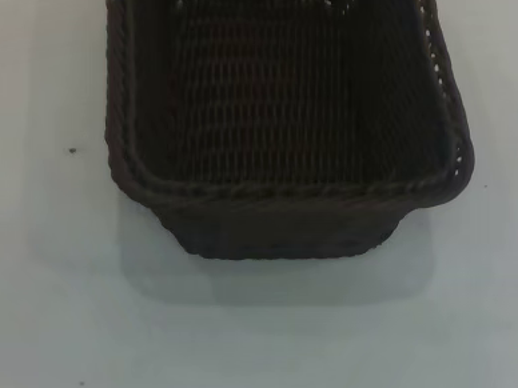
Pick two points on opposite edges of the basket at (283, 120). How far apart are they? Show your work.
True size ≈ 19.2 cm
Edge pixels: (107, 123), (466, 123)
Apparent size = 466 - 107 = 359 px
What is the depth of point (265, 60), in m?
0.589
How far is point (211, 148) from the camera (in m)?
0.542
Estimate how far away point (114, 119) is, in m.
0.429
